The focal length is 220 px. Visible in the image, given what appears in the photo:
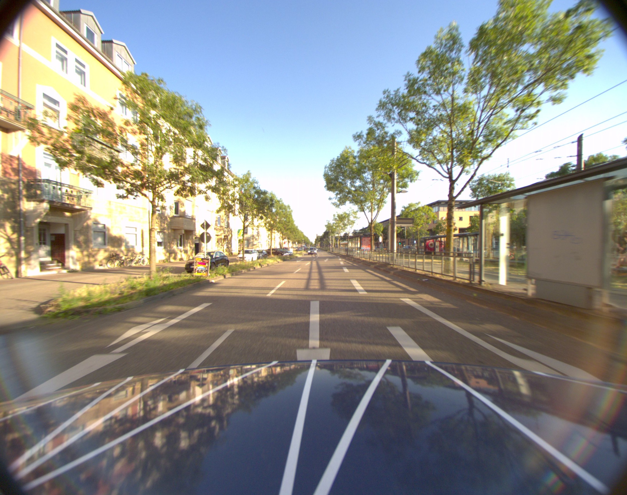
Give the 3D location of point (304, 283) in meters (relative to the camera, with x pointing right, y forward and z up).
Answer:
(-0.48, 10.22, -1.54)

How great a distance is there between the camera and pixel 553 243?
172 inches

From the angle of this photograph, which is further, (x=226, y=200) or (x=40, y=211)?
(x=226, y=200)

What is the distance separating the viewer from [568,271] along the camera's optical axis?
13.5 ft

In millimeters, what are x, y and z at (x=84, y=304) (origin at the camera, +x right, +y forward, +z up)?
(-5934, 5677, -1399)

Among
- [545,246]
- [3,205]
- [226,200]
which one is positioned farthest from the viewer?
[226,200]

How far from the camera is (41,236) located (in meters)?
13.3

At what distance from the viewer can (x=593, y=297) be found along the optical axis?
148 inches

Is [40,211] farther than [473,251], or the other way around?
[473,251]

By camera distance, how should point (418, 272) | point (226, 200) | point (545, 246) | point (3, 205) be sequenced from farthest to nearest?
point (226, 200)
point (3, 205)
point (418, 272)
point (545, 246)

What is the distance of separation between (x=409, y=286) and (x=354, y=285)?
2146mm

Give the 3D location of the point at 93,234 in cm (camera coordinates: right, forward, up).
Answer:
(-1538, 1529, 104)

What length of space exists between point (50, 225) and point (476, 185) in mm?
33215

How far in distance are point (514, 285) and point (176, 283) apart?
12.9m

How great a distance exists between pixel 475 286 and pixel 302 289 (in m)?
5.89

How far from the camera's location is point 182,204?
23788 millimetres

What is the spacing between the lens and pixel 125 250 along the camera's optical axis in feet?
57.9

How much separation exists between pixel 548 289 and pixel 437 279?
4168 mm

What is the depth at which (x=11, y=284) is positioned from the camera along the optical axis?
9.95 metres

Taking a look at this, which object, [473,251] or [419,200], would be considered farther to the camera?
[419,200]

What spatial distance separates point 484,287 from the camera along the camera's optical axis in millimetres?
6157

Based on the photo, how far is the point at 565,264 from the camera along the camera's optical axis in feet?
13.6

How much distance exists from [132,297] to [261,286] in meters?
4.32
